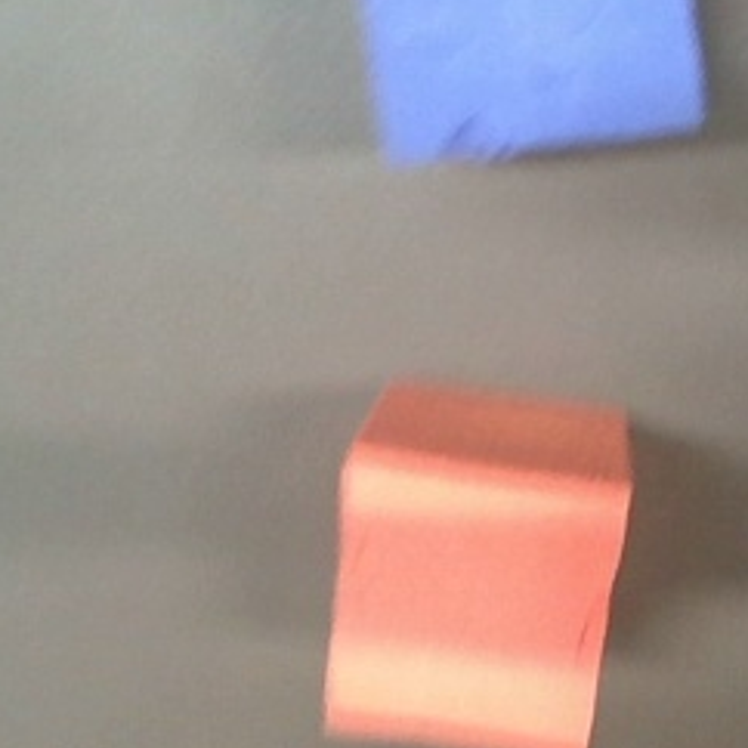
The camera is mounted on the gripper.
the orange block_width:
58 millimeters
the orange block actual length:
86 millimeters
